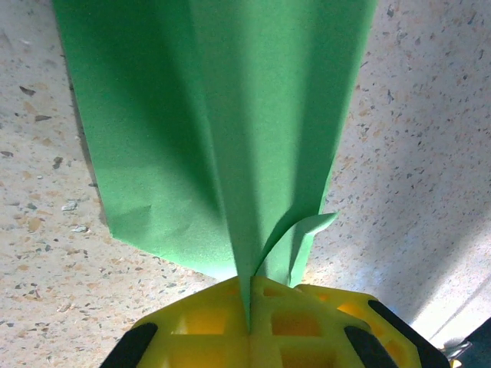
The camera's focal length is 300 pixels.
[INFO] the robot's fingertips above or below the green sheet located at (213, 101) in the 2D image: below
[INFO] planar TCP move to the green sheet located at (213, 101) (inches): 0.5 to the left, 2.1 up
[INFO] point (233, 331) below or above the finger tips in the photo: below
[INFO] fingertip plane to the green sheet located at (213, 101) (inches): 1.2
